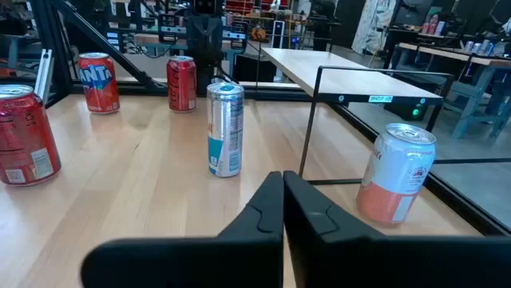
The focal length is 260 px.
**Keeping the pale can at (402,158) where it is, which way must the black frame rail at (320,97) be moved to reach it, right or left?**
Right

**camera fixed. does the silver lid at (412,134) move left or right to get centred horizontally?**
Left

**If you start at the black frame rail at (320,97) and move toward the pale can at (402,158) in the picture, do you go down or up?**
Down

